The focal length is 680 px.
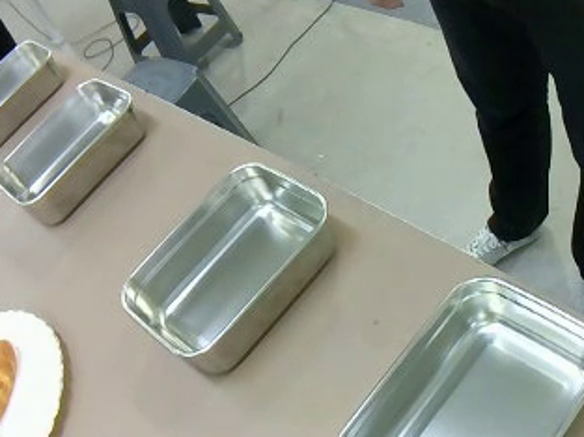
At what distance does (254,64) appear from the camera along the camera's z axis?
8.075 feet

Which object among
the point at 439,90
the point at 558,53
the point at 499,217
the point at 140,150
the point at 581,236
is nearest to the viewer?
the point at 140,150

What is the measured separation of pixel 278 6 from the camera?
265.6cm

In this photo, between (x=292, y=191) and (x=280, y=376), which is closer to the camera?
(x=280, y=376)

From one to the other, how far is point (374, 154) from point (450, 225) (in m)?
0.37

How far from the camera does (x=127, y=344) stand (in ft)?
2.09

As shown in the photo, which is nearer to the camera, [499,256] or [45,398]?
[45,398]

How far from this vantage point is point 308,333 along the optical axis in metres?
0.57

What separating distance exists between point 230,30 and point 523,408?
2311 mm

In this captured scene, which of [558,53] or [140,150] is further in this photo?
[558,53]

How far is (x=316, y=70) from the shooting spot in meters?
2.32

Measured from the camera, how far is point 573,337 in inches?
17.30

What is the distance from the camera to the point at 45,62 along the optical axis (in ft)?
3.10

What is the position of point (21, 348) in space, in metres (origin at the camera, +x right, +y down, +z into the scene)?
(-0.292, 0.129, 0.672)

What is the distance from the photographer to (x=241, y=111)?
231.8 centimetres

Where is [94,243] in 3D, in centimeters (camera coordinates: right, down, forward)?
(-22.5, 2.4, 74.2)

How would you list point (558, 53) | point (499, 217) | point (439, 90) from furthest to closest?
point (439, 90) > point (499, 217) > point (558, 53)

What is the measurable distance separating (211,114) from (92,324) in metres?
1.16

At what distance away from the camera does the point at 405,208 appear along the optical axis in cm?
180.3

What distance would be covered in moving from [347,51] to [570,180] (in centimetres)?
97.5

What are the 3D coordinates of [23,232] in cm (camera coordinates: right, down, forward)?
(-34.0, 1.0, 80.7)

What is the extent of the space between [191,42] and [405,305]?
6.927 feet

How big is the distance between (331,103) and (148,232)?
5.044 feet
